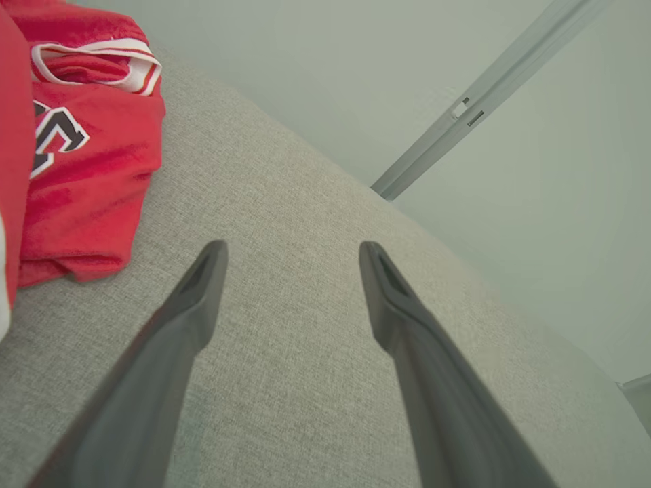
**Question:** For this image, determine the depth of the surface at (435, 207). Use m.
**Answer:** About 0.794 m

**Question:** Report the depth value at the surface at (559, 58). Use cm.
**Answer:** About 59.1 cm

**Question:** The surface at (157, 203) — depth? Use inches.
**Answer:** About 7.8 in

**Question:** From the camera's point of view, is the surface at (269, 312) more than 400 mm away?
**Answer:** No

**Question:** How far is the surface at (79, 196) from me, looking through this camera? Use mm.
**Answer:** About 135 mm

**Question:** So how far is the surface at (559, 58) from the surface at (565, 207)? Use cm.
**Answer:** About 31.0 cm

